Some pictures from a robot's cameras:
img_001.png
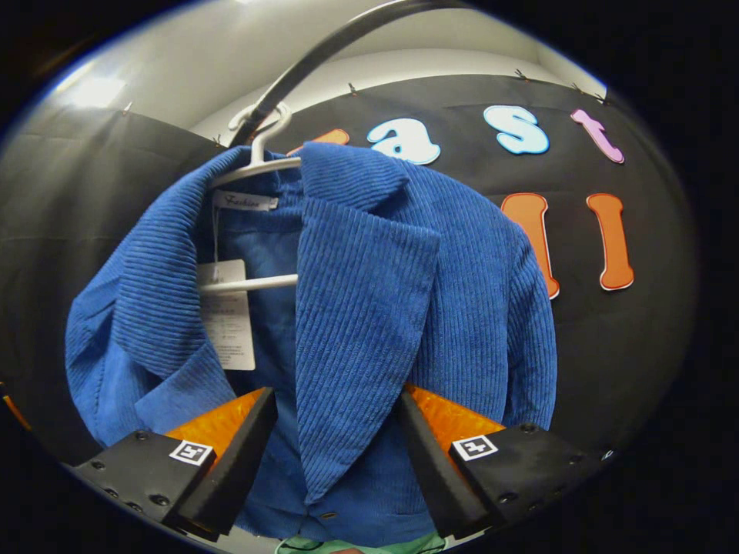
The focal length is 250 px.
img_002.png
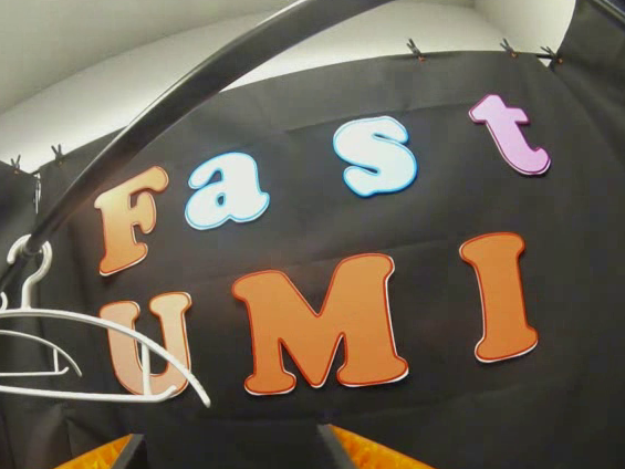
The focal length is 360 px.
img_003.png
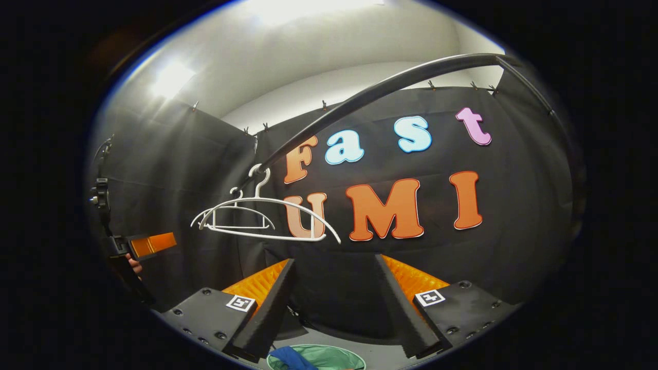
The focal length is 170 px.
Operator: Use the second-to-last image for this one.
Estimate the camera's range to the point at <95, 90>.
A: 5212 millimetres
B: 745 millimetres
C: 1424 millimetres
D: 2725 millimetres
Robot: C: 1424 millimetres
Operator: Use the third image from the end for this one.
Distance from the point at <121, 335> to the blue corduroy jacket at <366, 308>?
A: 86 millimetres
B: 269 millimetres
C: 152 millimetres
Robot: C: 152 millimetres
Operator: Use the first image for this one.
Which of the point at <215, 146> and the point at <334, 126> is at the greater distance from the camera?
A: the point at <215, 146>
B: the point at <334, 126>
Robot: A: the point at <215, 146>
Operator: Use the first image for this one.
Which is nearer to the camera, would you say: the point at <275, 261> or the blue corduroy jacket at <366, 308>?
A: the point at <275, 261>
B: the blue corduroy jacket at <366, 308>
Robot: B: the blue corduroy jacket at <366, 308>
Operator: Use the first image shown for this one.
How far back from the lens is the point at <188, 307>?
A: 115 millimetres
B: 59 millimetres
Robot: A: 115 millimetres
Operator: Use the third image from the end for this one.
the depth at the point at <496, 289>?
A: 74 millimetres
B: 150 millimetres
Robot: B: 150 millimetres
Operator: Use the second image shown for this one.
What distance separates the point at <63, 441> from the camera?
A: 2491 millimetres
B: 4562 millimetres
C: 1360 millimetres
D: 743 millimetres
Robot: D: 743 millimetres
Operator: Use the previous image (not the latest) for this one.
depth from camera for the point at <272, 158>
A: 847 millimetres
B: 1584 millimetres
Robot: A: 847 millimetres
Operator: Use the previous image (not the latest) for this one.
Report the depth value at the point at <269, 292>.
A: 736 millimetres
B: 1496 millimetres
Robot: A: 736 millimetres
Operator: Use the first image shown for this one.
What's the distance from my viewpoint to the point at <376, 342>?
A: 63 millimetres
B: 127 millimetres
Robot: B: 127 millimetres
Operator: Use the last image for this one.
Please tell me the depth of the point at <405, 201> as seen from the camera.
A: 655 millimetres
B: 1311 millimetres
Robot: A: 655 millimetres
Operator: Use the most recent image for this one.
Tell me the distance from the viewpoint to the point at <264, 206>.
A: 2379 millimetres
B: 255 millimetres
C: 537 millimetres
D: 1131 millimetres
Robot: D: 1131 millimetres
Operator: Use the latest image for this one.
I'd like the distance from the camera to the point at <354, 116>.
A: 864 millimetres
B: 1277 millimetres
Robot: A: 864 millimetres
